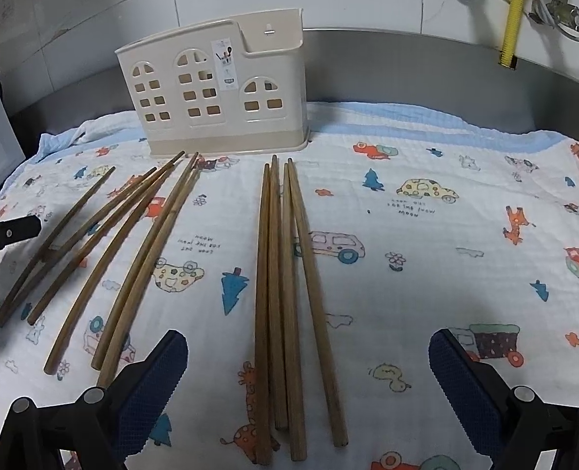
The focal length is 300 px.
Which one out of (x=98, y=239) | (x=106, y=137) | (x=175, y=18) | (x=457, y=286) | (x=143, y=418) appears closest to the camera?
(x=143, y=418)

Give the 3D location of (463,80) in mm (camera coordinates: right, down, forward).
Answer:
(224, -207, 306)

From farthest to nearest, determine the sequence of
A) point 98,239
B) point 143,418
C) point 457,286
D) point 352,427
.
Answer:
point 98,239
point 457,286
point 352,427
point 143,418

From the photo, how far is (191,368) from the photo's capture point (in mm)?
150

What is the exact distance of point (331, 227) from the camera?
0.22 m

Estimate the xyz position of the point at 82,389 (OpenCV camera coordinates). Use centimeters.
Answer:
(-13.4, 9.5, 13.8)

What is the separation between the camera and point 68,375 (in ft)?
0.48

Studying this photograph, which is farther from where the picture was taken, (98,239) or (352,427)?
(98,239)

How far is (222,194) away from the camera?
0.26 meters

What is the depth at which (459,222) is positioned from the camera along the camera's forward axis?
20.7cm

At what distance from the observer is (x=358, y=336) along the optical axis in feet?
0.51

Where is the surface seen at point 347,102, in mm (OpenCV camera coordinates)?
(73, -173, 360)

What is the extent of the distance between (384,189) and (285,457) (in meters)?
0.21

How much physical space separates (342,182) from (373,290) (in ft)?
0.37

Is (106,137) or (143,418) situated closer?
(143,418)

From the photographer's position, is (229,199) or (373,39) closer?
(229,199)

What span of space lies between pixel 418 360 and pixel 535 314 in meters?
0.09

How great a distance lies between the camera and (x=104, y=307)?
7.23 inches

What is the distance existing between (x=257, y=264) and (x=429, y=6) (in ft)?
1.23

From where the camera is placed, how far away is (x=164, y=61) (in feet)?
0.78

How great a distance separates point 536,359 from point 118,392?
0.21 metres

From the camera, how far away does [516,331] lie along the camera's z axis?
138 mm

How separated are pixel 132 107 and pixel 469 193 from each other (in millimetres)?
486
